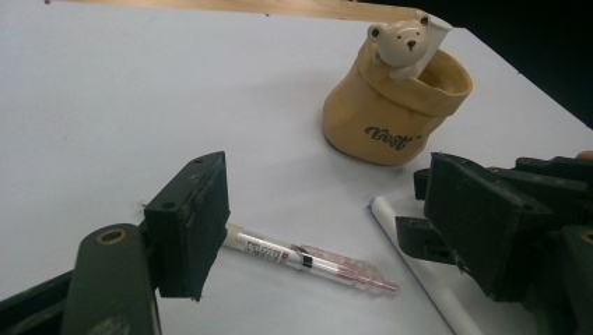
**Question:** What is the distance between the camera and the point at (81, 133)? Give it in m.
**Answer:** The point at (81, 133) sits about 0.181 m away.

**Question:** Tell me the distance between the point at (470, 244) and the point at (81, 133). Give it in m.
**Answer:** I get 0.206 m.

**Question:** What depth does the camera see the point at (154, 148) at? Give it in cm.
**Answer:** The point at (154, 148) sits about 18.9 cm away.

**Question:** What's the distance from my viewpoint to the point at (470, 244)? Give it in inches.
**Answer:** I'd estimate 3.2 in.

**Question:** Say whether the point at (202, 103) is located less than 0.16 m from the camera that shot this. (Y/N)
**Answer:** N

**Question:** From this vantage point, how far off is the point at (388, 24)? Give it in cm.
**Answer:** Approximately 17.3 cm.

